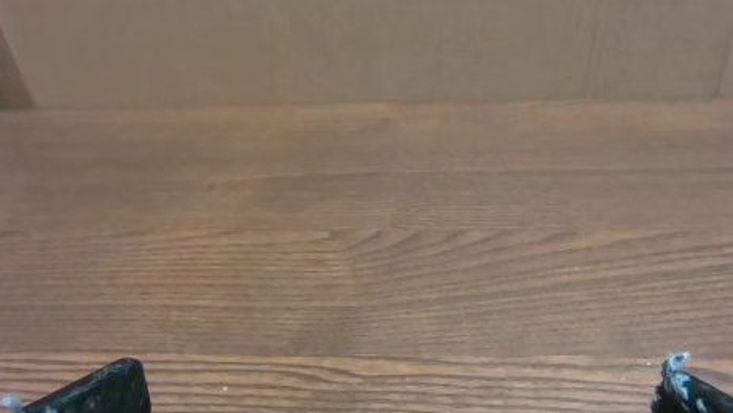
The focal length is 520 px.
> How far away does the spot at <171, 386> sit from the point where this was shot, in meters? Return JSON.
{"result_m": 0.294}
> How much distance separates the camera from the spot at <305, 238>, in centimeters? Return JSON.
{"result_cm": 40.1}
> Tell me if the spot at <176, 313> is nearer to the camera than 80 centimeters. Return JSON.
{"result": true}
